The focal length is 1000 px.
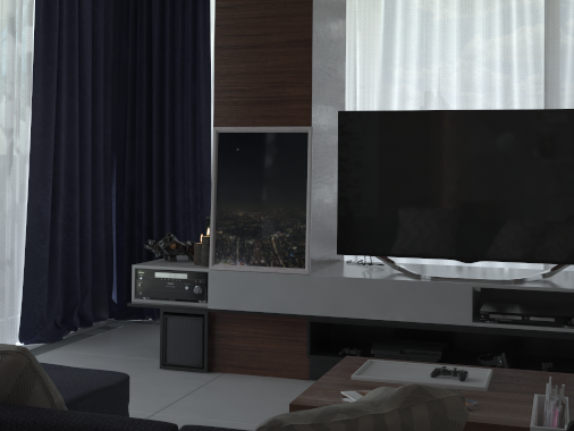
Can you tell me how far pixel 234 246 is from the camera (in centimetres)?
490

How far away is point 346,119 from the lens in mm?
4922

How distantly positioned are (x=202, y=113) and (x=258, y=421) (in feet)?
9.29

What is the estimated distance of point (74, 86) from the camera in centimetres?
590

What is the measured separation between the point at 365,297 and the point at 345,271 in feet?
1.02

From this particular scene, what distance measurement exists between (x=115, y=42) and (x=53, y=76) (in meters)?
0.99

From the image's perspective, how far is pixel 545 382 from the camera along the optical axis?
10.8 ft

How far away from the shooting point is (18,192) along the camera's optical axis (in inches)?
213

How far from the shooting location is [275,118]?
486cm

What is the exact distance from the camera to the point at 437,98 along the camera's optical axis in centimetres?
618

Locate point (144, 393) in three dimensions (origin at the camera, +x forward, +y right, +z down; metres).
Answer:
(4.47, -0.63, 0.79)

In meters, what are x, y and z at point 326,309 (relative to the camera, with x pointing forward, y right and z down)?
(4.77, 0.18, 0.43)

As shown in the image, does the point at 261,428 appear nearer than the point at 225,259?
Yes

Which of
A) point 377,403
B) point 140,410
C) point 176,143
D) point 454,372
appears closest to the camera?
point 377,403

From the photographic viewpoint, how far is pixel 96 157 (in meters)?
6.28

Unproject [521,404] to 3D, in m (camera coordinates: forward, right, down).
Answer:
(2.97, 0.65, 0.53)

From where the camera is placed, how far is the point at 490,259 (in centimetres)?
478

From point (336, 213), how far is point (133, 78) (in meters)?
1.95

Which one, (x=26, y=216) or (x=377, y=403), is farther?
(x=26, y=216)

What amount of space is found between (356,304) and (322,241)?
18.7 inches

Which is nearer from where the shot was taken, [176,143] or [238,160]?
[238,160]

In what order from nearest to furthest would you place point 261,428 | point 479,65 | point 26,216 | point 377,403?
point 261,428
point 377,403
point 26,216
point 479,65

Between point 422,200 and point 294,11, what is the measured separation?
3.57 feet
